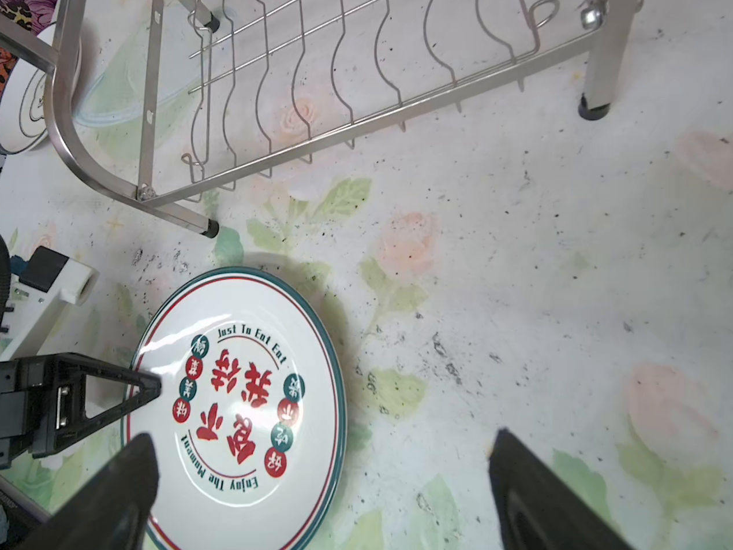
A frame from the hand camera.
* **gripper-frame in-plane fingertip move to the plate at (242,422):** Left 64 millimetres, down 175 millimetres.
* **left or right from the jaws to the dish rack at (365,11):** Right.
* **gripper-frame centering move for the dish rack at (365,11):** Right 34 millimetres, up 95 millimetres.
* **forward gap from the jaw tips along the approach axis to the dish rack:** 319 millimetres.
